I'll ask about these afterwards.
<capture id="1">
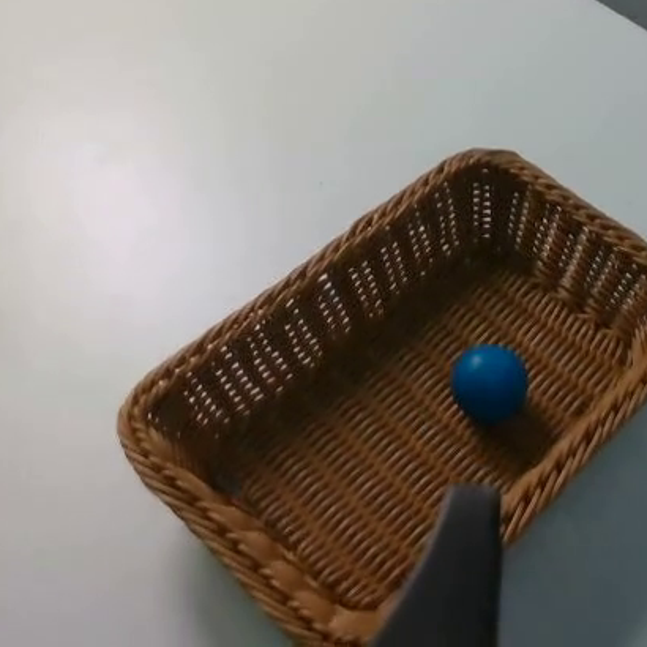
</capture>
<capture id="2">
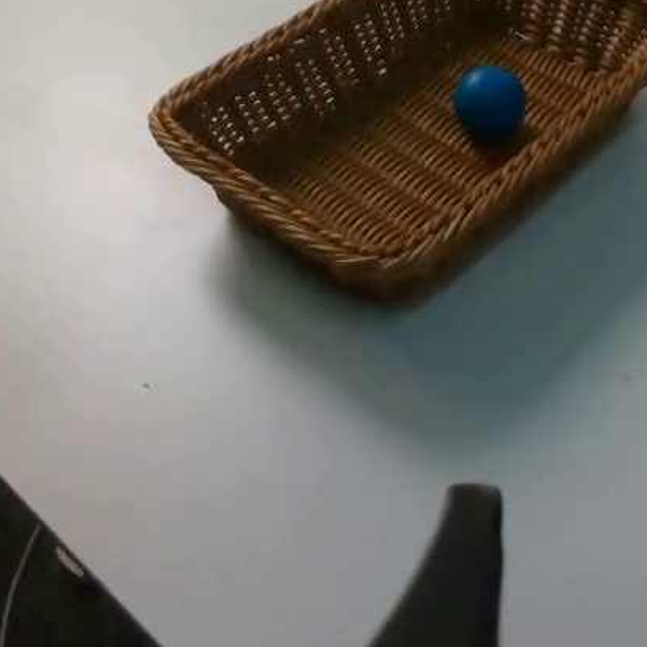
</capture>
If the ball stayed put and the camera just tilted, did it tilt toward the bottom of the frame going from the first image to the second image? yes
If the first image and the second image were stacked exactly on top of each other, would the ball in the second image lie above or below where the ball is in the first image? above
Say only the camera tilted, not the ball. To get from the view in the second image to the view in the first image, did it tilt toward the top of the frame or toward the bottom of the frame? toward the top of the frame
